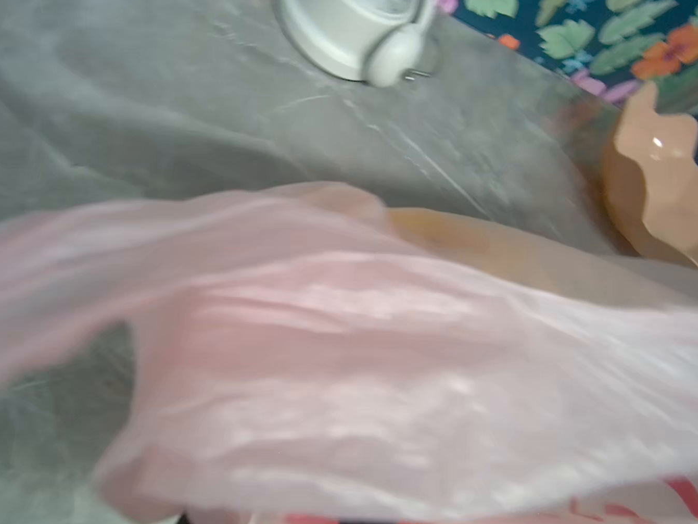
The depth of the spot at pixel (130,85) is 207 mm.
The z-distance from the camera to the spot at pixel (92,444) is 146 mm.
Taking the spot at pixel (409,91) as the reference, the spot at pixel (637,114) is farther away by 157 mm.
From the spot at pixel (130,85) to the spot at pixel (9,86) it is 64 mm.
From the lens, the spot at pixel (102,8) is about 211 mm away.
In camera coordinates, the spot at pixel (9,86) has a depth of 168 mm.
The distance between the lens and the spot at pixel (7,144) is 159 mm.
